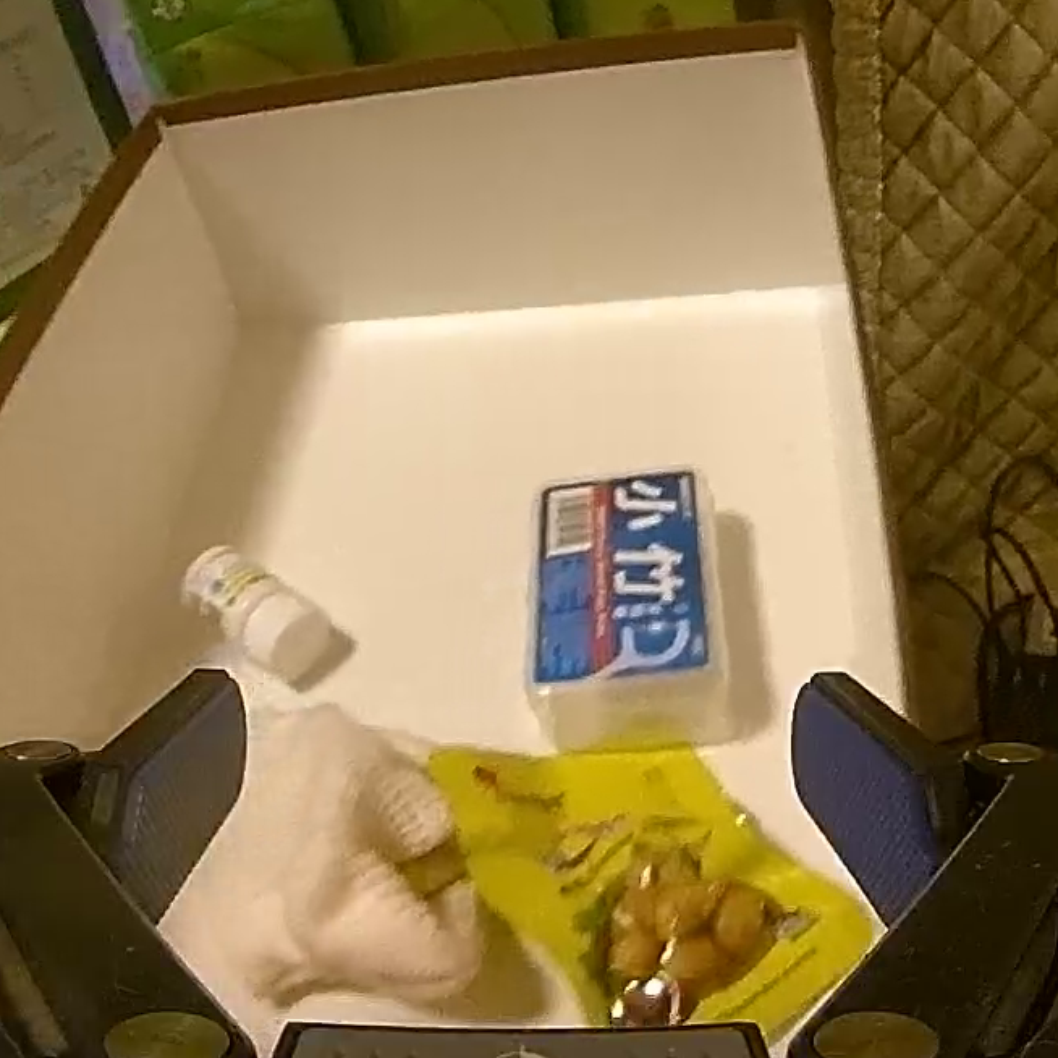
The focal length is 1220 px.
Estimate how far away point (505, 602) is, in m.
0.394
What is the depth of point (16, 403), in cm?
34.8
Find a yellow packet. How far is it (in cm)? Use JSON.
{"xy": [563, 837], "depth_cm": 31.0}
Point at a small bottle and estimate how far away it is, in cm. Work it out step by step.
Location: (283, 631)
Endpoints: (191, 566), (320, 659)
Span in pixels = sqrt((320 - 191)**2 + (659 - 566)**2) = 159 px
Actual span ~ 5.2 cm
Distance = focal length * actual span / span in pixels = 1220 * 5.2 / 159 = 39.9 cm
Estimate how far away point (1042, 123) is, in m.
0.557
